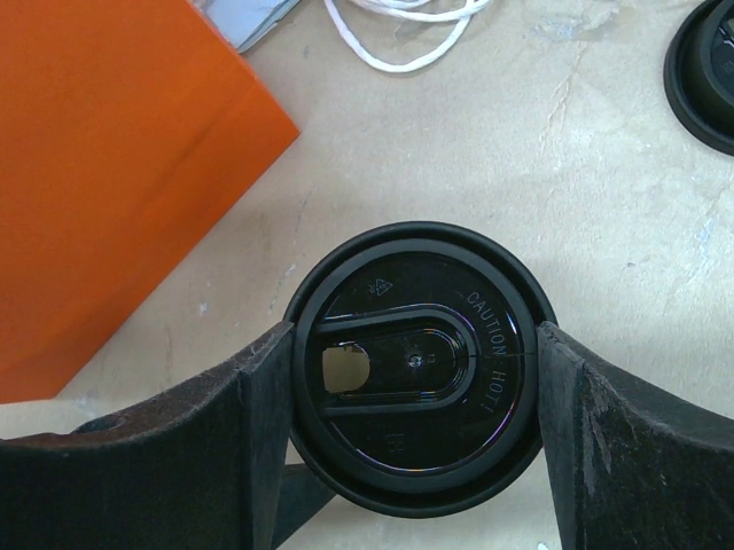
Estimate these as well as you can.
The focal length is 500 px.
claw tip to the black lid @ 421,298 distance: 1.2 cm
